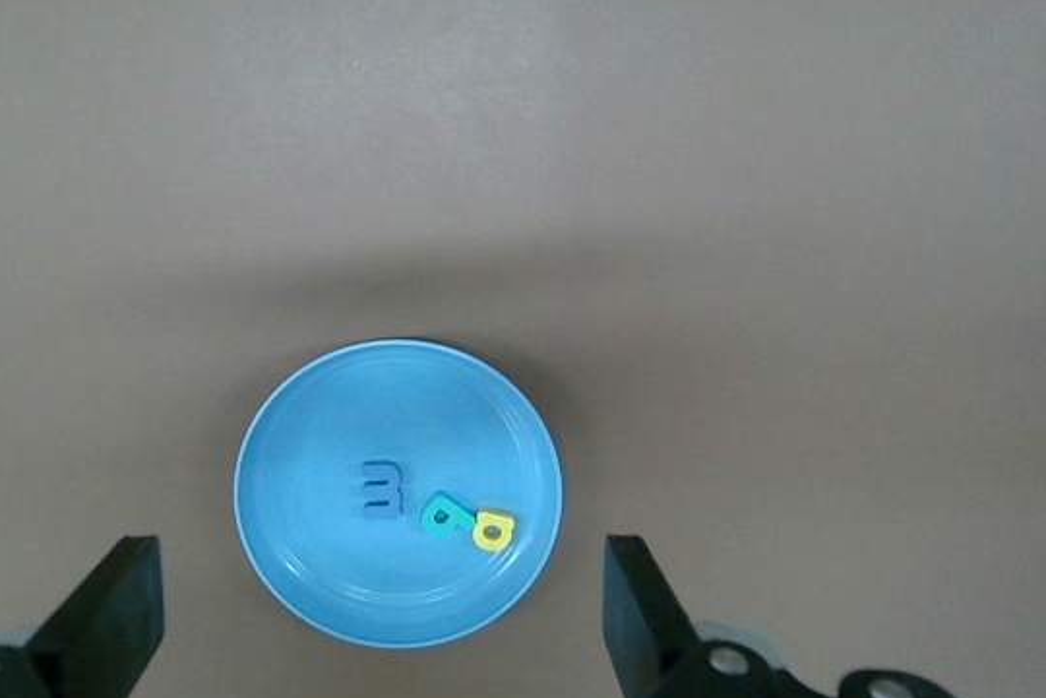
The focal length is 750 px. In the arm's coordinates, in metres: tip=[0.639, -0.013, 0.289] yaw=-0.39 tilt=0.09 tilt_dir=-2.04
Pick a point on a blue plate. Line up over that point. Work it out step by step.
Blue plate: pixel (398, 491)
Going straight down, the gripper lands at: (418, 286)
Gap right in the picture ~ -0.015 m
Gap up in the picture ~ -0.127 m
Picture right, in the arm's axes = (cos(yaw), sin(yaw)) = (cos(-0.39), sin(-0.39)) = (0.925, -0.380)
Picture up, in the arm's axes = (-sin(yaw), cos(yaw)) = (0.380, 0.925)
Move = gap right * picture right + gap up * picture up = -0.015 * (0.925, -0.380) + (-0.127) * (0.380, 0.925) = (-0.062, -0.112) m
New position = tip + move = (0.639, -0.013) + (-0.062, -0.112) = (0.577, -0.125) m
Length of the move = sqrt((-0.062)**2 + (-0.112)**2) = 0.128 m
Already lined up (within 0.02 m)? 0.128 >= 0.02, so no
